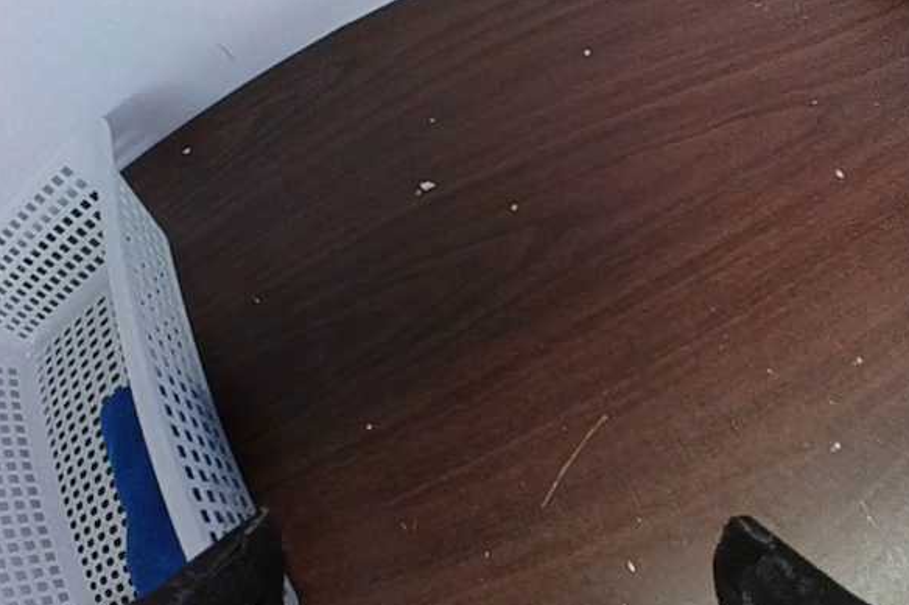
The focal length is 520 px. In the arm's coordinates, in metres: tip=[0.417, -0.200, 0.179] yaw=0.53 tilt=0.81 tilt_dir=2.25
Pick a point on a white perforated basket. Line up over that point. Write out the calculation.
White perforated basket: pixel (84, 318)
Going straight down, the gripper lands at: (551, 510)
Error right in the picture ≈ -0.347 m
Error up in the picture ≈ 0.107 m
Picture right, in the arm's axes = (cos(yaw), sin(yaw)) = (cos(0.53), sin(0.53)) = (0.863, 0.506)
Picture up, in the arm's axes = (-sin(yaw), cos(yaw)) = (-0.506, 0.863)
Move = error right × picture right + error up × picture up = -0.347 × (0.863, 0.506) + 0.107 × (-0.506, 0.863) = (-0.354, -0.083) m
New position = tip + move = (0.417, -0.200) + (-0.354, -0.083) = (0.063, -0.283) m
Length of the move = √((-0.354)² + (-0.083)²) = 0.364 m
Lined up before moving (within 0.02 m)? 0.364 ≥ 0.02, so no
